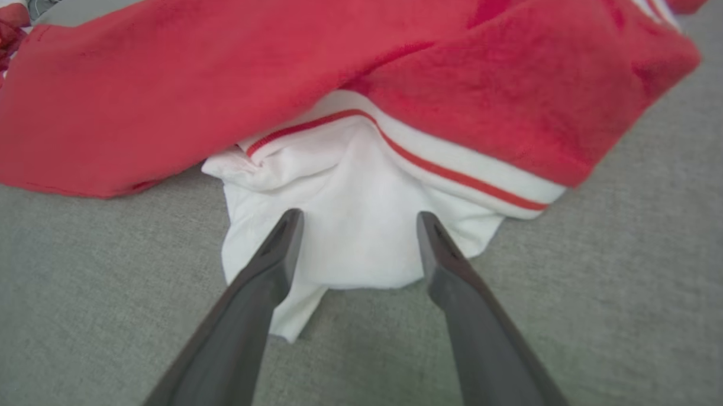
**Question:** Depth estimate for the point at <51, 153>, please. I need it in m.
**Answer:** 0.175

**Question:** Depth estimate for the point at <136, 166>, please. I need it in m.
**Answer:** 0.147

**Question:** Depth estimate for the point at <147, 217>, please. I need it in m.
**Answer:** 0.148

**Question:** Depth estimate for the point at <170, 148>, please. I need it in m.
**Answer:** 0.140

**Question:** Depth estimate for the point at <206, 115>, please. I need it in m.
**Answer:** 0.134

**Question:** Depth estimate for the point at <56, 230>, please. I need it in m.
**Answer:** 0.160

**Question:** Roughly how far is the point at <51, 153> from the point at <170, 148> in the actual scene? I need it in m.
**Answer:** 0.108

**Question:** Tell me how far into the scene the point at <154, 347> sits, measured from the camera. I need it in m.
**Answer:** 0.120

